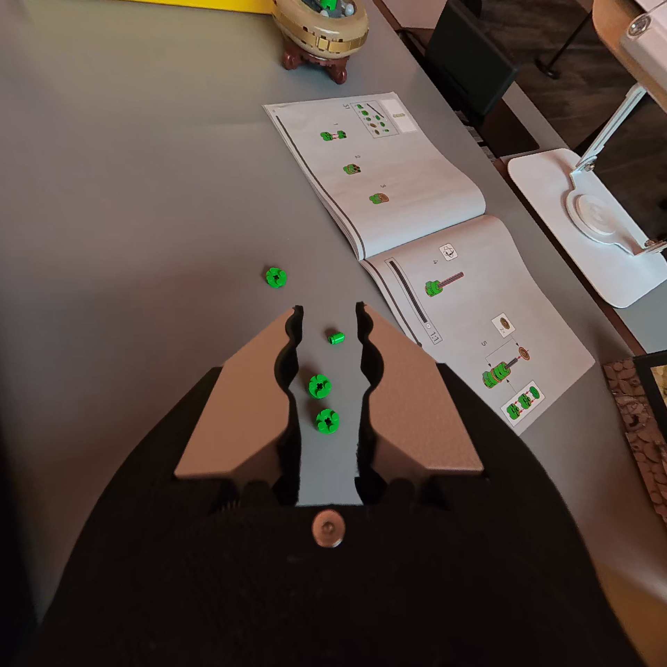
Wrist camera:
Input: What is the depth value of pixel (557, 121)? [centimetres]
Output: 200.2 centimetres.
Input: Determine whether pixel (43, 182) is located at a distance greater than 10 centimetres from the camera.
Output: Yes.
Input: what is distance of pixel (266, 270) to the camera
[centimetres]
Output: 22.4 centimetres.
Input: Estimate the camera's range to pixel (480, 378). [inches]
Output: 9.5 inches.
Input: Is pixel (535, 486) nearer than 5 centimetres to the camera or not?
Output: No.
